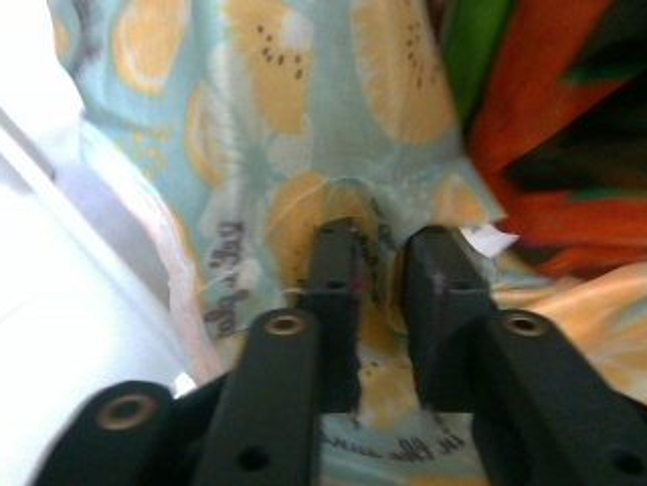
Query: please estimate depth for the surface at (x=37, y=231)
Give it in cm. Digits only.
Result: 16.1
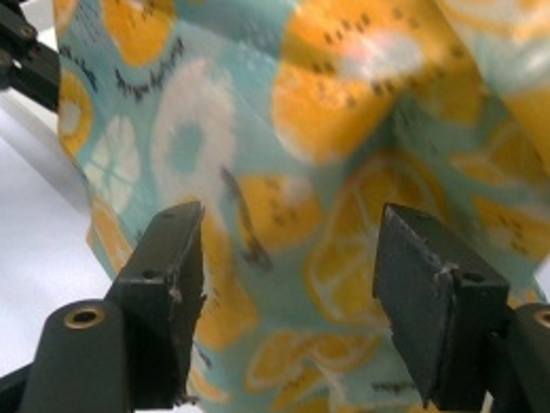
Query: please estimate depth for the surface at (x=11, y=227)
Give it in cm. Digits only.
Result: 33.4
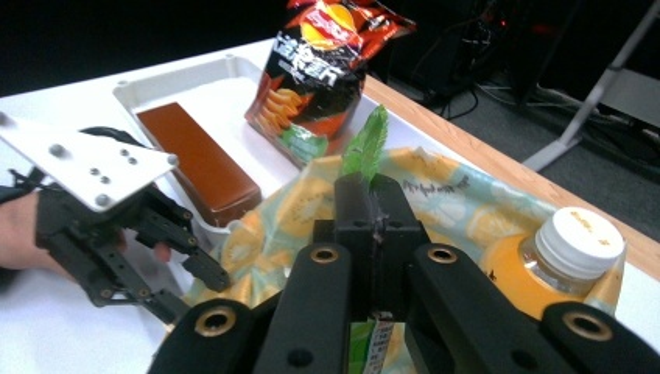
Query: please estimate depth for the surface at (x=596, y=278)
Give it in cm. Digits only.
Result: 15.4
